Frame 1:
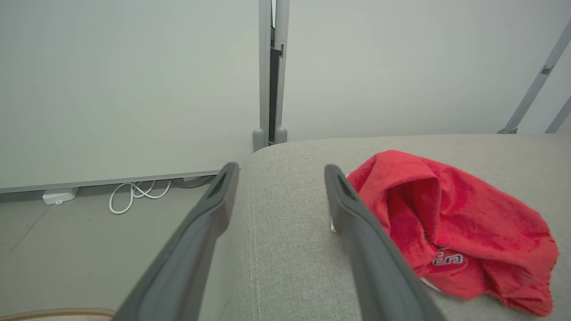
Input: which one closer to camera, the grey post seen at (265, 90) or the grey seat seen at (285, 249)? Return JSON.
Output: {"value": "grey seat"}
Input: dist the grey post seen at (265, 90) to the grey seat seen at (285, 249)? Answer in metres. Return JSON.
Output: {"value_m": 0.532}
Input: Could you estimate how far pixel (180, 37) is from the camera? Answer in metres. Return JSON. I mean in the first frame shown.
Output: {"value_m": 0.549}
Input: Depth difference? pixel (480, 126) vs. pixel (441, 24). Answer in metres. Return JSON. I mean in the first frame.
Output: {"value_m": 0.309}
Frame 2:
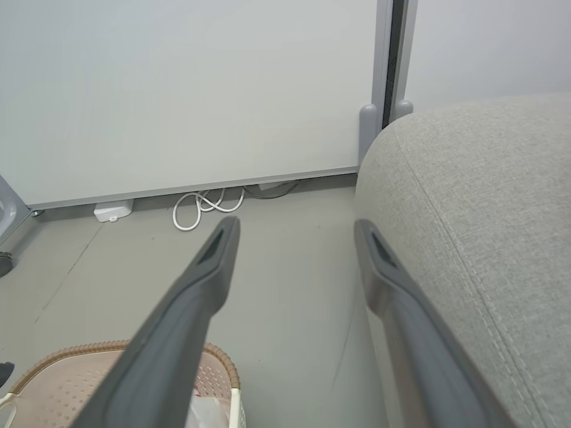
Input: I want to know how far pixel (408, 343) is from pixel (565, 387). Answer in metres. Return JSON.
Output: {"value_m": 0.140}
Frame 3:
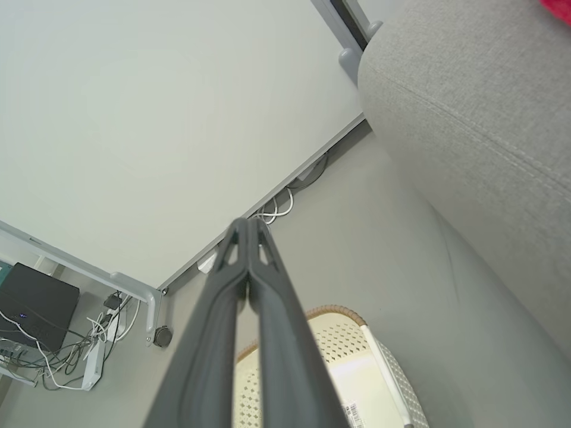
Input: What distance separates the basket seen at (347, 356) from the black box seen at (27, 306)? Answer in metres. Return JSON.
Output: {"value_m": 2.024}
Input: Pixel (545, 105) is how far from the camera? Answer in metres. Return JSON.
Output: {"value_m": 0.194}
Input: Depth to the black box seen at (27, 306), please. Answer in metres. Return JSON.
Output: {"value_m": 1.574}
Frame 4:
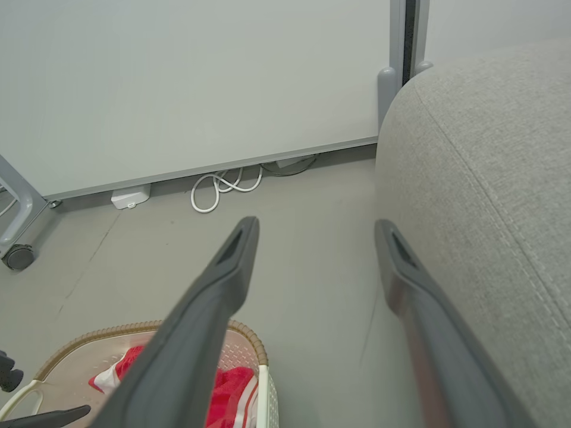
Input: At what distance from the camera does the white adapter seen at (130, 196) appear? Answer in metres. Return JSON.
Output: {"value_m": 0.851}
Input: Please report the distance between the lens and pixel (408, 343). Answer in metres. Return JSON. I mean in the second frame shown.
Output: {"value_m": 0.062}
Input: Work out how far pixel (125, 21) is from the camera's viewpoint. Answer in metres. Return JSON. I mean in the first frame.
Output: {"value_m": 0.504}
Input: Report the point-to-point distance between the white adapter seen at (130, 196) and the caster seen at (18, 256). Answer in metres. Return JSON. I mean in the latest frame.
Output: {"value_m": 0.291}
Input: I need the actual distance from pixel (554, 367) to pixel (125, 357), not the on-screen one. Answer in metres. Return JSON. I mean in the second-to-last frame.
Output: {"value_m": 1.242}
